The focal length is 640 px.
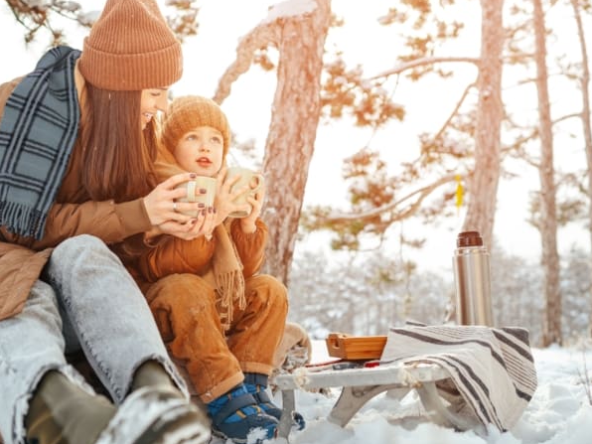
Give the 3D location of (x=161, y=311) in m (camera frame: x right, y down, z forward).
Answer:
(-0.43, 0.29, 2.05)

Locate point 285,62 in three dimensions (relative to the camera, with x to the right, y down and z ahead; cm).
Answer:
(-7, -105, 424)

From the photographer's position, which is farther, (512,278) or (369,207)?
(512,278)

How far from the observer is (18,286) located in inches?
62.8

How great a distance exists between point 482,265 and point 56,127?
7.22 ft

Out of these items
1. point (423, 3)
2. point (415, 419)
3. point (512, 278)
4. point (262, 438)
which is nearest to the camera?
point (262, 438)

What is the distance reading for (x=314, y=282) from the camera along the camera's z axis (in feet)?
175

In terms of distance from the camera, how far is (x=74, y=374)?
1.36 metres

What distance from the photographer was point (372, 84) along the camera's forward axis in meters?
7.77

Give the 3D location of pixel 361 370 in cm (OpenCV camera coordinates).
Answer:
(20, 46, 199)

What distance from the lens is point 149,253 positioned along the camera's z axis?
2170 millimetres

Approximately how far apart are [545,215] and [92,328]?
35.7 ft

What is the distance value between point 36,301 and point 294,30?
3035mm

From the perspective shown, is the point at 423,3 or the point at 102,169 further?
the point at 423,3

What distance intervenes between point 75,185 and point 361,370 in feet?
3.58

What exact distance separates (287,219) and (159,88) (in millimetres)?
1857

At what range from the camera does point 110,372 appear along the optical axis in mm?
1531

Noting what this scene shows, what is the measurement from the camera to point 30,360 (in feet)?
4.48

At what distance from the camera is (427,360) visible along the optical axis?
2075 mm

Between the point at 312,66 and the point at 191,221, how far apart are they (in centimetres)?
250

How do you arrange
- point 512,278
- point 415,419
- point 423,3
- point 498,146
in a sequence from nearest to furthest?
point 415,419, point 498,146, point 423,3, point 512,278

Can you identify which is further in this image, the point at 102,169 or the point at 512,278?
the point at 512,278

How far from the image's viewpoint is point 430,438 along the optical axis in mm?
1676
